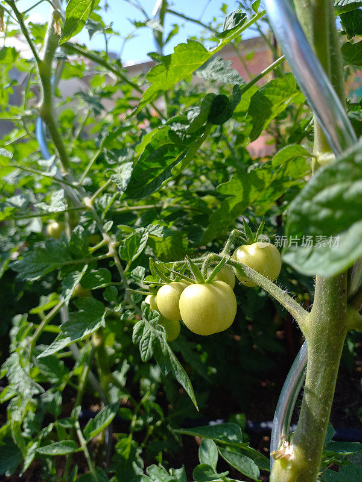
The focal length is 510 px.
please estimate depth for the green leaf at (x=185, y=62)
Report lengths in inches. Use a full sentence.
Relative to the camera, the green leaf at (x=185, y=62) sits at a depth of 13.9 inches.
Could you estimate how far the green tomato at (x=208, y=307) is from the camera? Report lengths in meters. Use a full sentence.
The estimated depth of the green tomato at (x=208, y=307) from the camera is 0.301 meters.
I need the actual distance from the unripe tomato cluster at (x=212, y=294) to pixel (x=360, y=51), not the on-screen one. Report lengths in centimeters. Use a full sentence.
The distance separating the unripe tomato cluster at (x=212, y=294) and pixel (x=360, y=51) is roughly 21.7 centimeters.
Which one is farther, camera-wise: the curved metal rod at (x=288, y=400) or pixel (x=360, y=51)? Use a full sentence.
Between the curved metal rod at (x=288, y=400) and pixel (x=360, y=51), the one lying at greater depth is pixel (x=360, y=51).
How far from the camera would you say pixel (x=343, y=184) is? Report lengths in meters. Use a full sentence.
Relative to the camera, pixel (x=343, y=184) sits at a depth of 0.195 meters.
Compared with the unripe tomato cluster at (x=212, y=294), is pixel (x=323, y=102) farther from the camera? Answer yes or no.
No.
